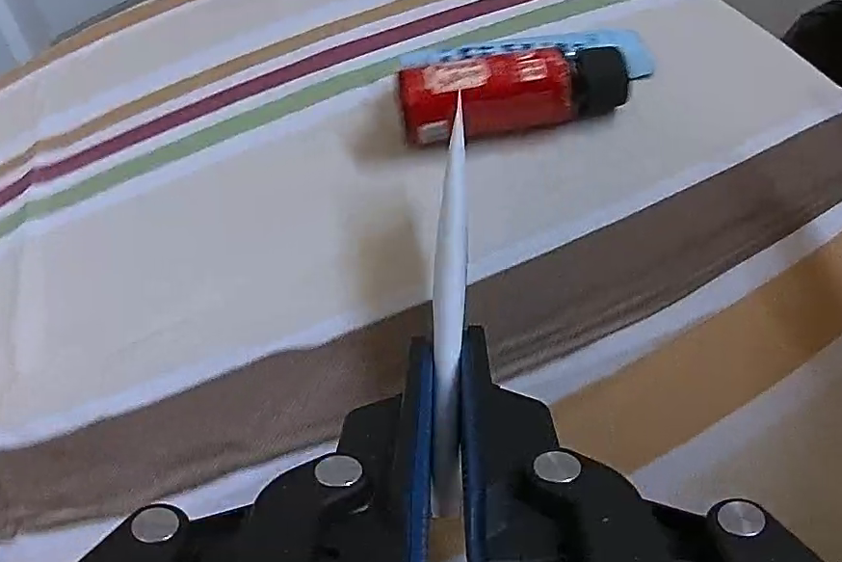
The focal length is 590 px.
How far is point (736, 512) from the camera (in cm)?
6.5
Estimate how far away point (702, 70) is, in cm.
19.7
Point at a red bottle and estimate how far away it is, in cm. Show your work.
Location: (540, 88)
Edge pixels: (400, 109), (627, 72)
Span in the image = sqrt((627 - 400)^2 + (109 - 72)^2) = 230 px
Actual span ≈ 7.0 cm
Depth = focal length * actual span / span in the image = 590 * 7.0 / 230 = 18.0 cm
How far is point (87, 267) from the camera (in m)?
0.167
